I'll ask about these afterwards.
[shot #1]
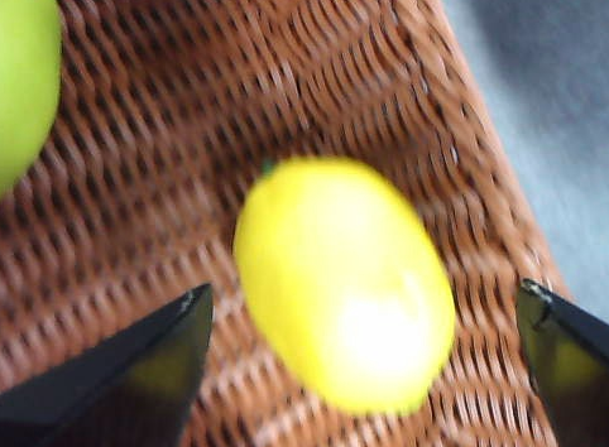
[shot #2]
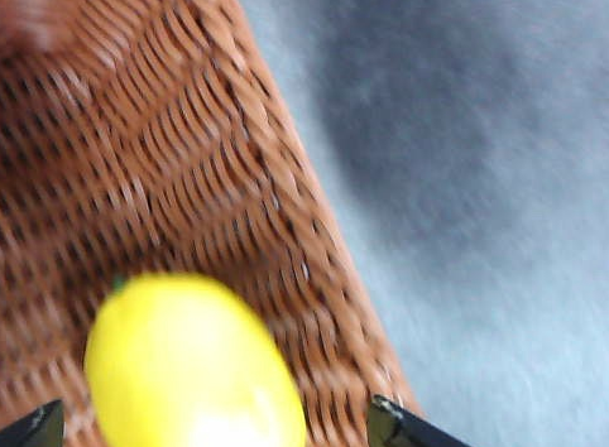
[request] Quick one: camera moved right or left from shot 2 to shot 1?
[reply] Left
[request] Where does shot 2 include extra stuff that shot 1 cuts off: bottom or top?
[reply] Top
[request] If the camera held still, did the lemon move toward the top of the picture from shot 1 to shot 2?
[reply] No
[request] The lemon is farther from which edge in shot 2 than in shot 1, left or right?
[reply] Right
